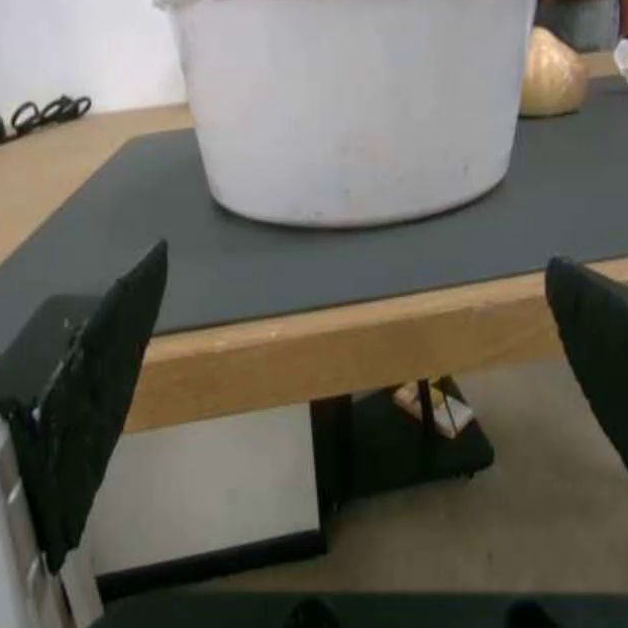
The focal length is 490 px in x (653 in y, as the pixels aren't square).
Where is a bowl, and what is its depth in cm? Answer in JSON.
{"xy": [357, 79], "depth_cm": 21.4}
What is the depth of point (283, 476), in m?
1.02
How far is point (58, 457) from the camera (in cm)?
8.4
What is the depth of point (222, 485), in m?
1.01
